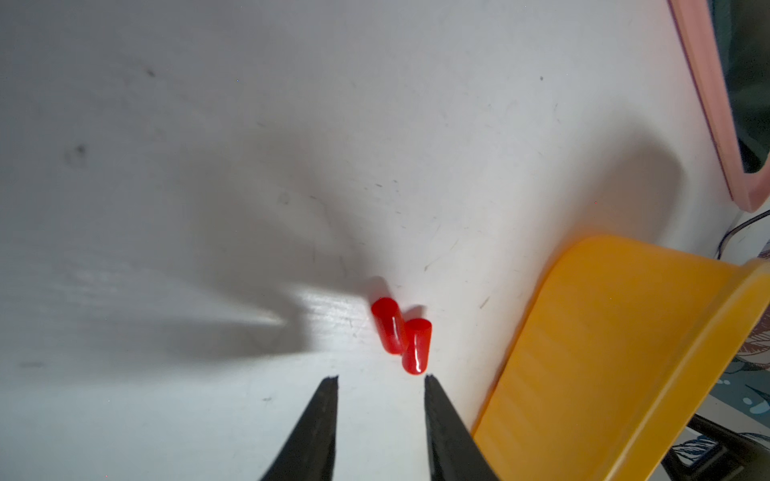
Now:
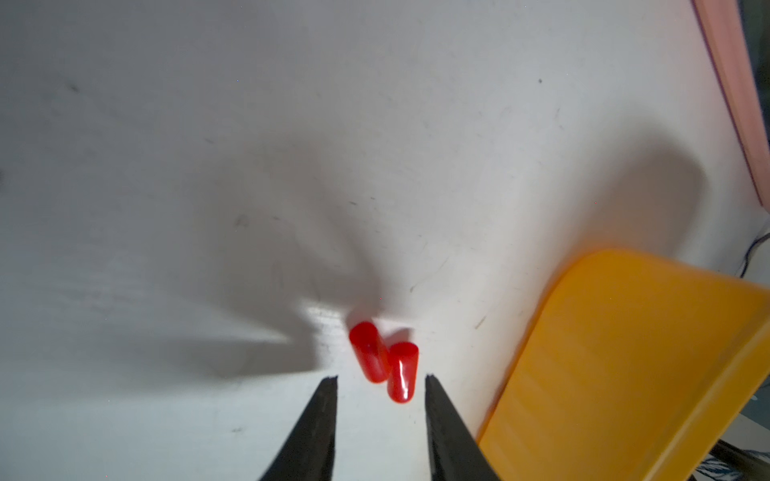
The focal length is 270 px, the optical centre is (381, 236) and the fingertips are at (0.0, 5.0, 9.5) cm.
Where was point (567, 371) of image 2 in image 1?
[563, 345]
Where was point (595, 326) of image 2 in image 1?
[589, 302]
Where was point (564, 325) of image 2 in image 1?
[560, 306]
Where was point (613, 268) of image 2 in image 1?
[604, 250]
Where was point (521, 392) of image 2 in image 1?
[521, 368]
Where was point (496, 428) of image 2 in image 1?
[498, 404]
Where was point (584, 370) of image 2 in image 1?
[579, 343]
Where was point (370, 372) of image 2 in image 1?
[390, 345]
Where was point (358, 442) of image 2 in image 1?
[374, 415]
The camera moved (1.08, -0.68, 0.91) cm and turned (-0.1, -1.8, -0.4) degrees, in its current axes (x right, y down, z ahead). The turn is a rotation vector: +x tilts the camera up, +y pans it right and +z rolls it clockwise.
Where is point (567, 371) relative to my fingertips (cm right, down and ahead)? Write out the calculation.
Same point in image 1: (563, 345)
Lens distortion: small
Without the rotation = (563, 345) rotated by (0.1, 1.8, 0.4) degrees = (575, 348)
Disparity in y = 348 - 371 = -23 px
Pixels from centre = 348 - 236 = 112 px
Depth = (focal length * move down - pixels from centre * move ahead) / disparity = (270 * (-0.68) - 112 * 0.91) / (-23) = (-183.6 - 101.92) / (-23) = -285.52 / (-23) = 12.4 cm
Right of the camera ≈ 8.6 cm
Down from the camera ≈ 5.9 cm
From the fingertips = (right, down, depth) - fingertips = (8.6, 5.9, 12.4) - (0.0, 5.0, 9.5) = (8.6, 0.9, 2.9) cm
Between the fingers? no
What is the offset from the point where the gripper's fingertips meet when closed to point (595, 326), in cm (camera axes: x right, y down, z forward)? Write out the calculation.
Same point in image 1: (589, 302)
Lens distortion: small
Without the rotation = (589, 302) rotated by (0.1, 1.8, 0.4) degrees = (602, 305)
Disparity in y = 305 - 326 = -21 px
Pixels from centre = 305 - 236 = 69 px
Depth = (focal length * move down - pixels from centre * move ahead) / disparity = (270 * (-0.68) - 69 * 0.91) / (-21) = (-183.6 - 62.79) / (-21) = -246.39 / (-21) = 11.7 cm
Right of the camera ≈ 9.3 cm
Down from the camera ≈ 3.7 cm
From the fingertips = (right, down, depth) - fingertips = (9.3, 3.7, 11.7) - (0.0, 5.0, 9.5) = (9.3, -1.3, 2.2) cm
Between the fingers? no
